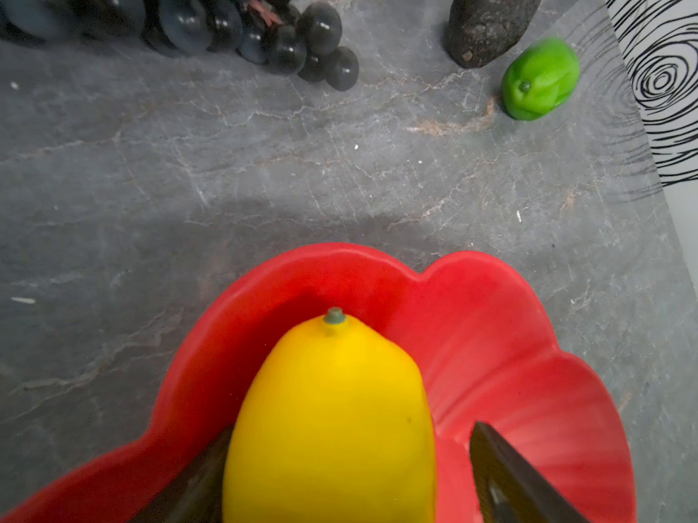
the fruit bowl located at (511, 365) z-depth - 14.5cm
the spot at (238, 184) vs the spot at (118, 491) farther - The spot at (238, 184)
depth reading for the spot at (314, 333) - 8.4cm
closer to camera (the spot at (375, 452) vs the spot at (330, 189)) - The spot at (375, 452)
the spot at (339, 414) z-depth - 7.1cm
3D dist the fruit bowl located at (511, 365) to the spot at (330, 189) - 12.5cm
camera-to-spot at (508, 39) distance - 21.1cm
